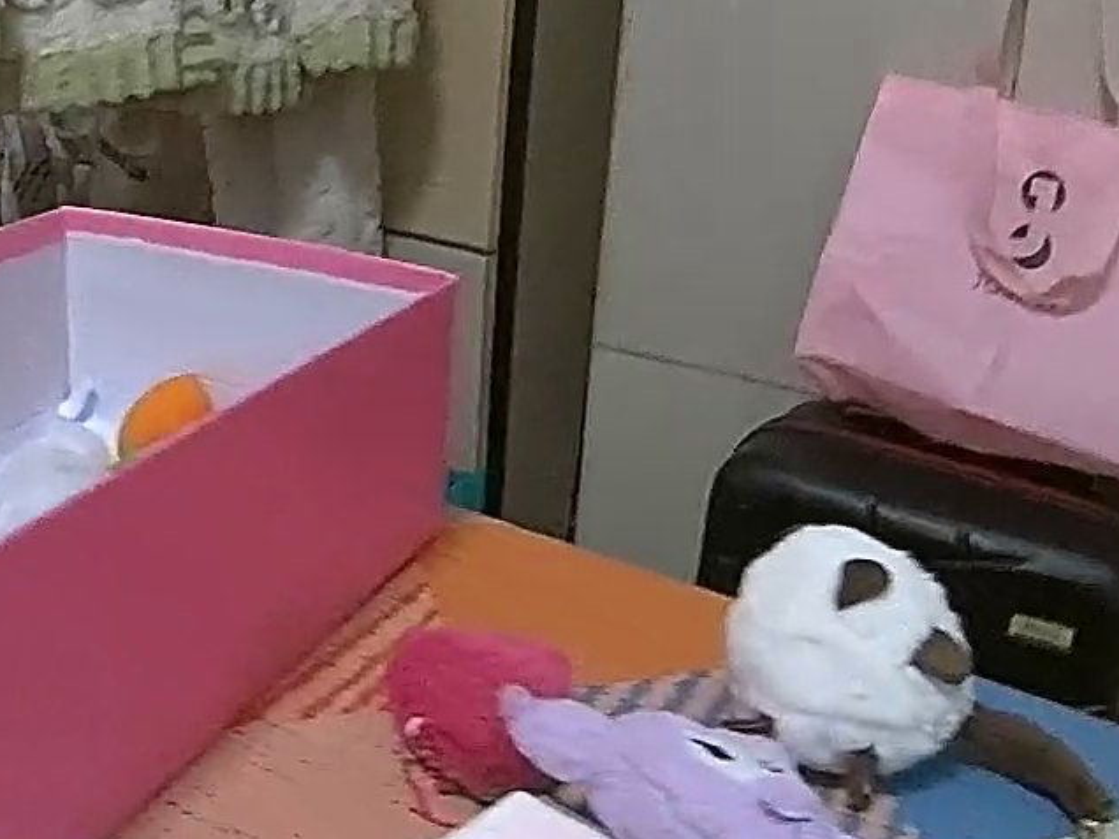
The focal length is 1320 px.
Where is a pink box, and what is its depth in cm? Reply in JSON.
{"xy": [180, 660], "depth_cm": 37.9}
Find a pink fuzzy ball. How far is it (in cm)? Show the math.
Position in the image: (453, 704)
Endpoints: (438, 781), (493, 632)
Span in pixels = sqrt((493 - 438)^2 + (781 - 632)^2) = 159 px
Actual span: about 4.9 cm
Distance from the camera = focal length * actual span / span in pixels = 1320 * 4.9 / 159 = 40.7 cm
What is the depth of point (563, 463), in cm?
141.3
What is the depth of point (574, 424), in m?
1.417
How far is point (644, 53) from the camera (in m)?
1.094
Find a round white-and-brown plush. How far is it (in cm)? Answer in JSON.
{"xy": [847, 660], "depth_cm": 39.3}
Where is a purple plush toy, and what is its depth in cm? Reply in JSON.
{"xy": [743, 827], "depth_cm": 33.1}
